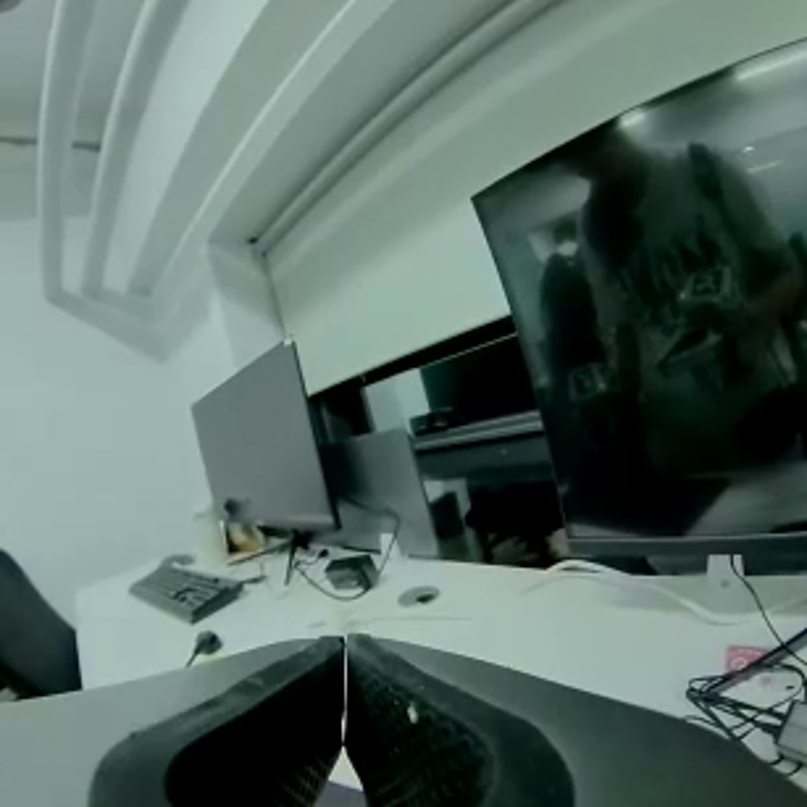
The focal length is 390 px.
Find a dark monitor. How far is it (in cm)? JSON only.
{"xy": [258, 448], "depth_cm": 83.8}
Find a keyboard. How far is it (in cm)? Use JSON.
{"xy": [182, 592], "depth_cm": 78.3}
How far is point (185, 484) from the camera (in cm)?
176.2
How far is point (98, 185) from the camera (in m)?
1.002
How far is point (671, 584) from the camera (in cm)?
37.0
